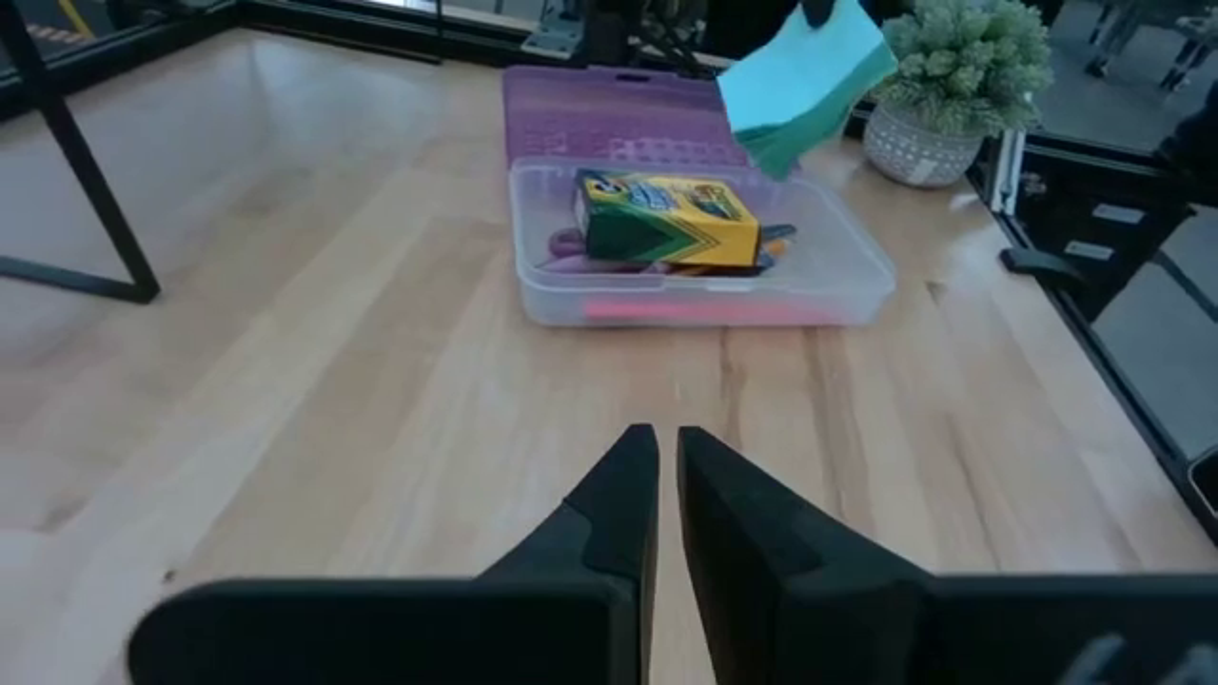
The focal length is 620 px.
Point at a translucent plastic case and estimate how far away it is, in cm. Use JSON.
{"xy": [836, 303], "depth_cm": 34.3}
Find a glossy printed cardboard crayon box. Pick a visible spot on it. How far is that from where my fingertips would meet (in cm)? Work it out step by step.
Where the fingertips would meet: pixel (671, 456), depth ≈ 11.0 cm
Glossy printed cardboard crayon box: pixel (670, 217), depth ≈ 34.0 cm
Forward = object depth - fingertip depth = 34.0 - 11.0 = 23.0 cm
Right of the fingertips ≈ 2.1 cm
Down from the fingertips ≈ -9.1 cm
Total distance = √(forward² + right² + down²) = √(23.0² + 2.1² + (-9.1)²) = 24.8 cm
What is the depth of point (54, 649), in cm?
18.3
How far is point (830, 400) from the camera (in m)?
0.315
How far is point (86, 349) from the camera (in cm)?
27.0
